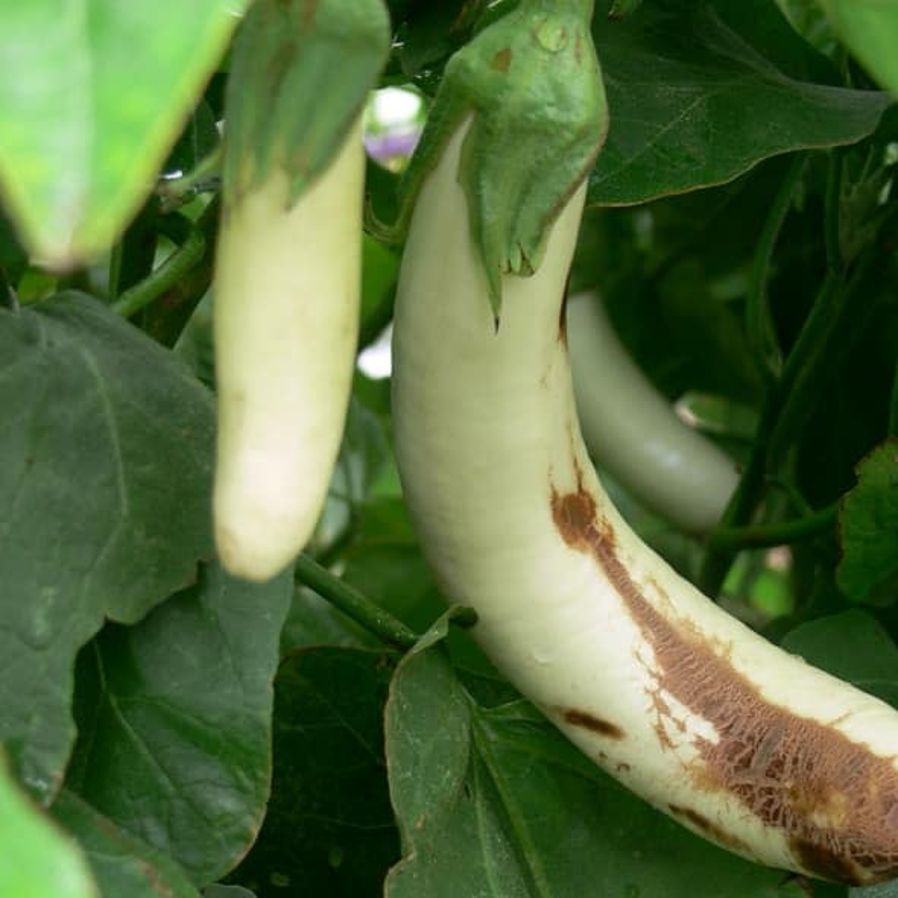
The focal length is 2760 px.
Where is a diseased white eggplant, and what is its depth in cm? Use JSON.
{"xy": [623, 594], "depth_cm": 60.5}
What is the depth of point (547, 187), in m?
0.541
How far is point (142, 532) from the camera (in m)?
0.571
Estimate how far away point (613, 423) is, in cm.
92.7
